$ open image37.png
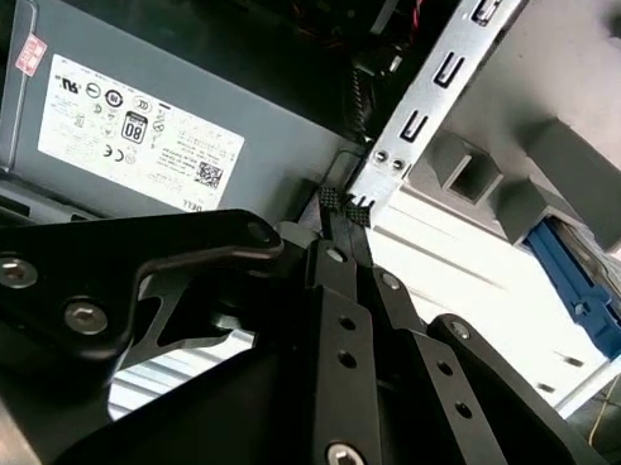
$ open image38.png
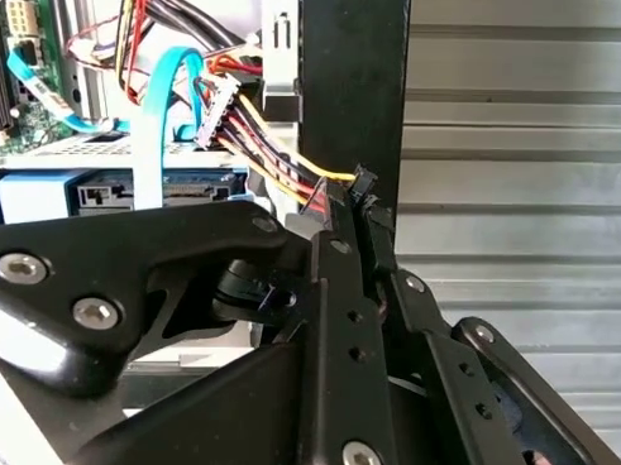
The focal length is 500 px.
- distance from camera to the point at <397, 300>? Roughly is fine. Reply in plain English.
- Roughly 119mm from the viewpoint.
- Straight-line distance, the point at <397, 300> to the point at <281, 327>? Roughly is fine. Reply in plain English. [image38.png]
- Approximately 29mm.
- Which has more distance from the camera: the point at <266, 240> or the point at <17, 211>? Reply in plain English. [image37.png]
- The point at <17, 211> is further away.
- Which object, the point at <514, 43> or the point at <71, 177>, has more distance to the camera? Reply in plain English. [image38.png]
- The point at <514, 43> sits farther back.
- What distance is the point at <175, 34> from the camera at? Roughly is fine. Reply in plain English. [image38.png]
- Maybe 319mm.
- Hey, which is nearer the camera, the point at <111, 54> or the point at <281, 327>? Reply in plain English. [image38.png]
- The closer one is the point at <281, 327>.
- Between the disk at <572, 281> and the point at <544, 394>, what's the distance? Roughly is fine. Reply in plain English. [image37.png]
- ~247mm
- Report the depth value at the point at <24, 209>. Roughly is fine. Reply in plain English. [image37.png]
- Close to 212mm.
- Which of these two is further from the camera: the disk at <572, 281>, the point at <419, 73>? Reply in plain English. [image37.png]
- My answer is the disk at <572, 281>.
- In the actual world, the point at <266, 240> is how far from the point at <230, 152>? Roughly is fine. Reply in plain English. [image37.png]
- approx 100mm
